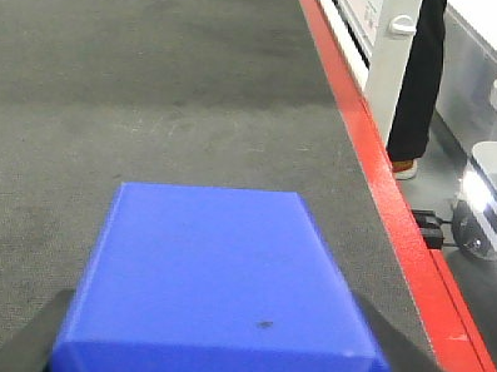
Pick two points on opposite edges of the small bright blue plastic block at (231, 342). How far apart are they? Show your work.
True size ≈ 4.6 cm
Edge pixels: (55, 342), (376, 342)
Size in the image = 376 - 55 = 321 px
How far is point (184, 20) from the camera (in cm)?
88.2
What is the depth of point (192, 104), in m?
0.682
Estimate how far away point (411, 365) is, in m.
0.094
